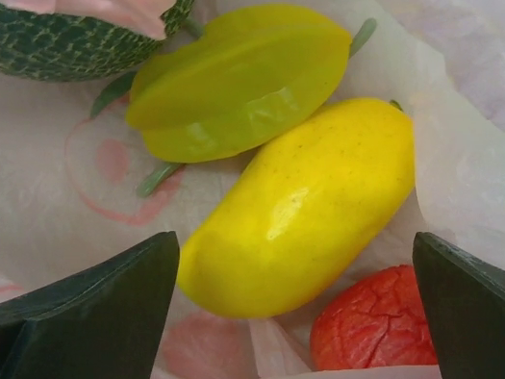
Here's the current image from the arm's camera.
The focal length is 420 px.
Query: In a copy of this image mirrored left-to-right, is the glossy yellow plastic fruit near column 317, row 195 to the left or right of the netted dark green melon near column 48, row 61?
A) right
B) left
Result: B
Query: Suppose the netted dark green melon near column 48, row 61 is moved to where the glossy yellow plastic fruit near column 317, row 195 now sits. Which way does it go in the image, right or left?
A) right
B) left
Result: A
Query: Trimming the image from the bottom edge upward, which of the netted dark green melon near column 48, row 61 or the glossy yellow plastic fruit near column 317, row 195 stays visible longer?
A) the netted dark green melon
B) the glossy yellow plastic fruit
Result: A
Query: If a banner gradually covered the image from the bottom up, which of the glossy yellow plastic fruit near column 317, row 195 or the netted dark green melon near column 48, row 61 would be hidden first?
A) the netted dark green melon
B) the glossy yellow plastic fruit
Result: B
